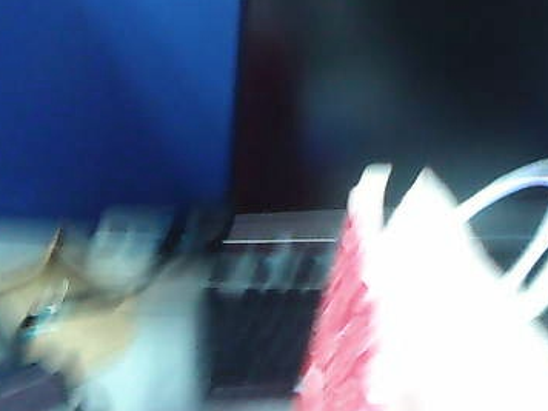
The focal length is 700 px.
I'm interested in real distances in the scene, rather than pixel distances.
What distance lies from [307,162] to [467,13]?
0.497 feet

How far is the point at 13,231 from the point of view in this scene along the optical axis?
0.722 m

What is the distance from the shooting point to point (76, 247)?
25.45 inches

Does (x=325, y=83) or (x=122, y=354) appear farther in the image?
(x=122, y=354)

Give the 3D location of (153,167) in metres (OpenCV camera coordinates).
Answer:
(-0.119, -0.038, 0.722)

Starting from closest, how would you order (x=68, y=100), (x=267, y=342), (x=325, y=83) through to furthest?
(x=325, y=83)
(x=267, y=342)
(x=68, y=100)

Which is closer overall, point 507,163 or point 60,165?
point 507,163

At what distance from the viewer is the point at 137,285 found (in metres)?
0.650

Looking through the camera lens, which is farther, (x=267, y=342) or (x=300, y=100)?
(x=267, y=342)

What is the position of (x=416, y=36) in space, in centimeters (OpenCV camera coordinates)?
(9.6, -11.5, 47.1)

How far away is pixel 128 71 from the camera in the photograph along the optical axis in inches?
26.26

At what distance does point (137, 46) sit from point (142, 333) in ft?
0.838

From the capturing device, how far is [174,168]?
2.376 ft

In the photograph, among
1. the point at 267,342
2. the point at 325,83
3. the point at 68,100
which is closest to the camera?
the point at 325,83

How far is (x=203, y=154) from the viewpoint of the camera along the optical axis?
72.0cm

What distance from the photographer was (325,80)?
1.560 ft

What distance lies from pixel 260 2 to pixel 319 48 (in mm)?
49

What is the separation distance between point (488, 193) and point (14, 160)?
0.444 m

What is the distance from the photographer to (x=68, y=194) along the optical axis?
72.8 cm

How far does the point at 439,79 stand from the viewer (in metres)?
0.492

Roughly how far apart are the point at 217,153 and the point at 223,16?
0.139m

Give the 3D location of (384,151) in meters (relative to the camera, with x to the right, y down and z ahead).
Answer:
(0.081, -0.040, 0.514)

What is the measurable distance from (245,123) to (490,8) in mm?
186
